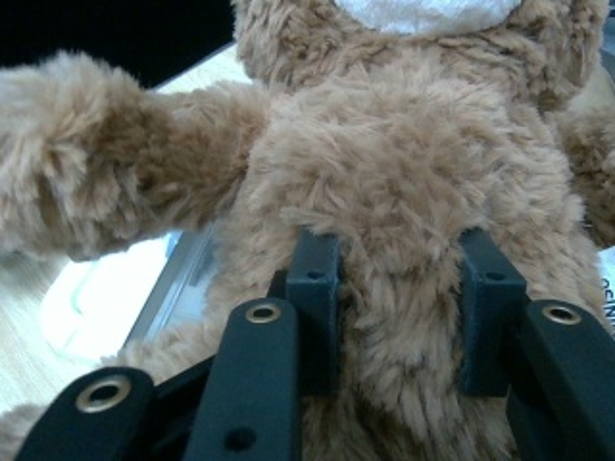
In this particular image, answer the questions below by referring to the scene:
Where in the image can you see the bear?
(400, 193)

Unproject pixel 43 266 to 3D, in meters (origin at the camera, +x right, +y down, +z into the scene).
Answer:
(-0.194, 0.026, 0.326)

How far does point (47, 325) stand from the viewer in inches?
11.33

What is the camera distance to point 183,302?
27.8 centimetres

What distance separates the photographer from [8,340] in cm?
28.8

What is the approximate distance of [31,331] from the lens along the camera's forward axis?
0.290m

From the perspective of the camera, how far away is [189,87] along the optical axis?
17.88 inches

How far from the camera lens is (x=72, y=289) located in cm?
30.8

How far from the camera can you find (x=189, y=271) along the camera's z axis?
0.287m

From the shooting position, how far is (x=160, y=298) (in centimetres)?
28.1

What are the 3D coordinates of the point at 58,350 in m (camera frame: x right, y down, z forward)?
(-0.155, 0.075, 0.275)

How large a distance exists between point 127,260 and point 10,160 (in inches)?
9.14
